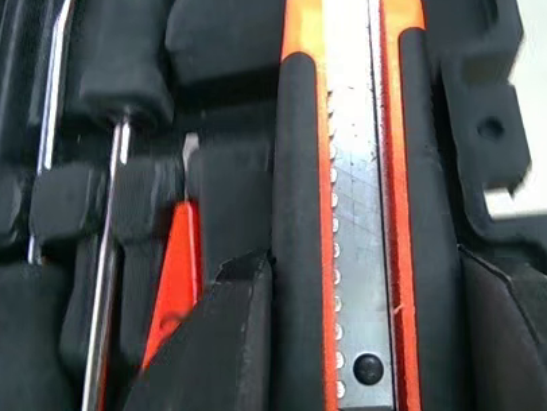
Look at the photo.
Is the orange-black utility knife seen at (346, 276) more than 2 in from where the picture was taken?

yes

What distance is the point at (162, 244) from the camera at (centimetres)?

about 12.0 cm

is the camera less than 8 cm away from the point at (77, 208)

no

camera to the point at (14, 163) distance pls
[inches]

about 5.8 in

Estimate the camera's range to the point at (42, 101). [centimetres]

about 15.7 cm

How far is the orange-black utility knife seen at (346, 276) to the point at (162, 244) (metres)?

about 0.047 m

